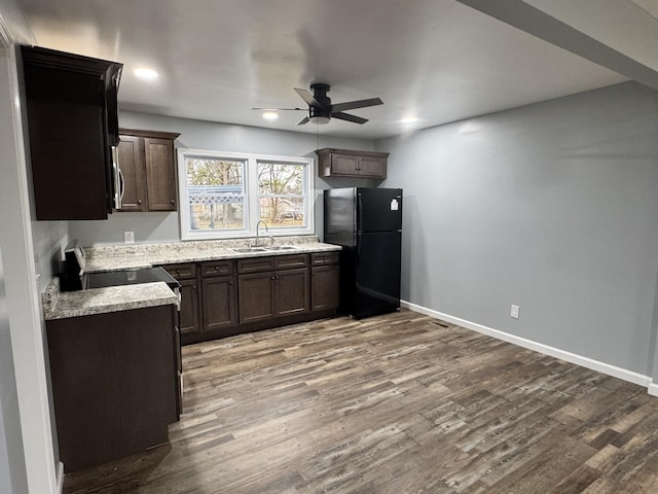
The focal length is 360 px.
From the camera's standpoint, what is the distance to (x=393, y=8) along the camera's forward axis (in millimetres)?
1782

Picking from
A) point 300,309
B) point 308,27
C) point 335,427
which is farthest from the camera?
point 300,309

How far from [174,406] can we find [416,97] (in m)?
3.08

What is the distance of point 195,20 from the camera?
6.23ft

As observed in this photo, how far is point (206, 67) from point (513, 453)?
125 inches

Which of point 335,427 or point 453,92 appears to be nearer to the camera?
point 335,427

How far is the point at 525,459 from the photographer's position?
6.75ft

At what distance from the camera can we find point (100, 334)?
6.36 feet

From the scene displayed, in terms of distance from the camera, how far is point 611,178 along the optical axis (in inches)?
118

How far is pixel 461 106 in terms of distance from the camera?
356cm

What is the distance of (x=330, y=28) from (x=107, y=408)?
2.43 meters

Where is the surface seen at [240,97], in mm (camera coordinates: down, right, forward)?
(-1345, -800, 3236)

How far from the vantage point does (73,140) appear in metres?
1.79

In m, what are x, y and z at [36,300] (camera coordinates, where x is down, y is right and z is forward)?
(0.23, -1.27, 1.57)

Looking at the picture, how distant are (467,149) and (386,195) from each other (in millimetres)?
1075

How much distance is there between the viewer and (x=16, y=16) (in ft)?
5.39

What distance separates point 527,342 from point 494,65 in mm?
2638

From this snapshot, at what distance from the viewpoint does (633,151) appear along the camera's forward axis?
9.37 ft

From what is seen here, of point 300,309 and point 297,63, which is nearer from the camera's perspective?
point 297,63

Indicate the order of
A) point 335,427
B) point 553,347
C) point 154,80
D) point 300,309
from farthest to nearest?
point 300,309 > point 553,347 > point 154,80 > point 335,427

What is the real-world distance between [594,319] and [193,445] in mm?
3343

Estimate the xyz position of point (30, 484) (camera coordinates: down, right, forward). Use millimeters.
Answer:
(995, -1254, 1511)

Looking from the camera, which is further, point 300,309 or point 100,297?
point 300,309
